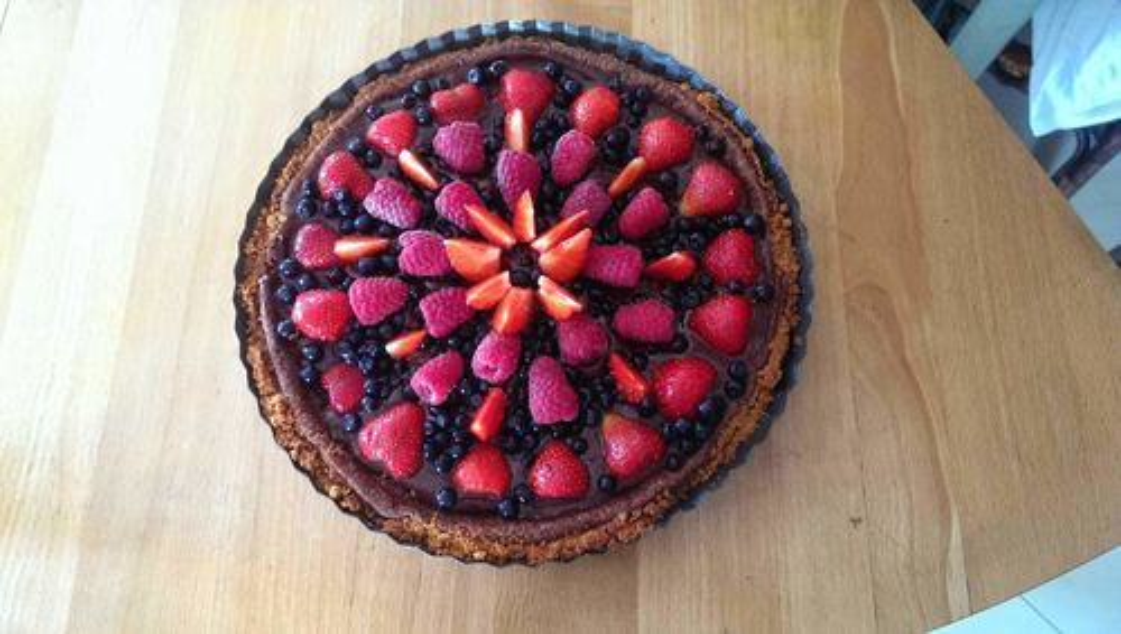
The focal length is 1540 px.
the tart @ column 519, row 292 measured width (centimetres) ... 26.6
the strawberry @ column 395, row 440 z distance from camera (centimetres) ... 71.0
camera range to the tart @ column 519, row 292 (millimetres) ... 710
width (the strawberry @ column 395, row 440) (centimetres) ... 2.9
